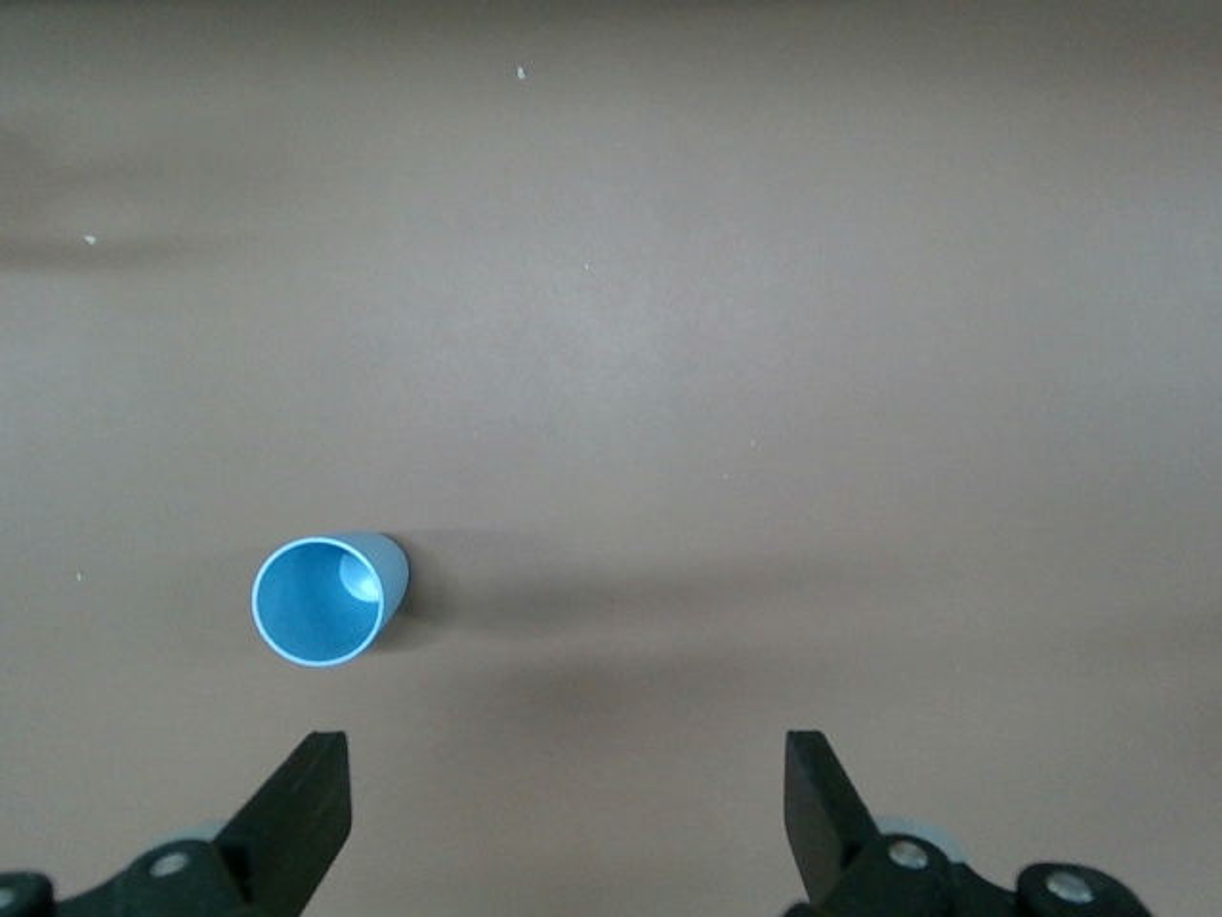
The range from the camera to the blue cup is 51.7 cm.
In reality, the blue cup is 9.4 cm wide.
